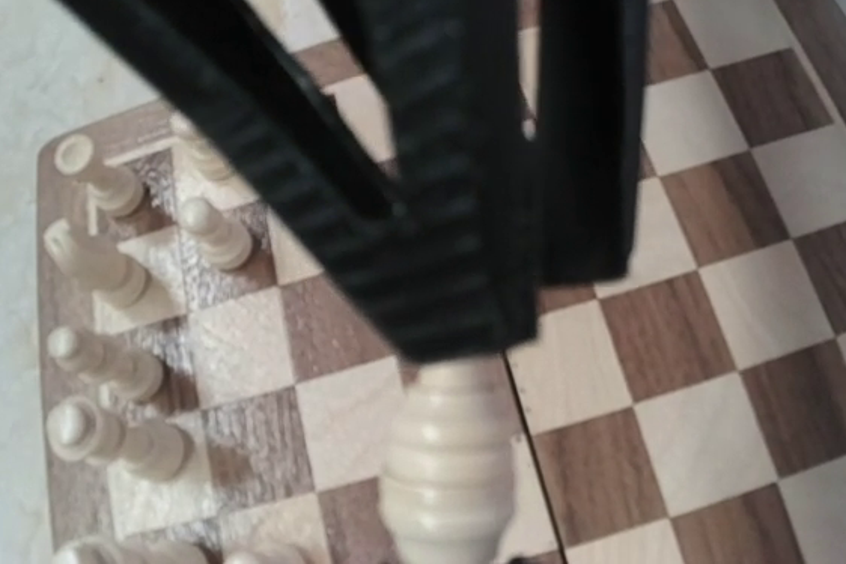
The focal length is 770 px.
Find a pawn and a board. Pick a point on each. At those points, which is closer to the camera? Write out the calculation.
Pawn: at (223, 239), depth ≈ 21.9 cm
Board: at (721, 405), depth ≈ 19.2 cm
Comparison: 19.2 < 21.9
Closer: board
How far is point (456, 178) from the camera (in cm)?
6.7
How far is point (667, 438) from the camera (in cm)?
19.0
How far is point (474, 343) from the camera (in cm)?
7.4
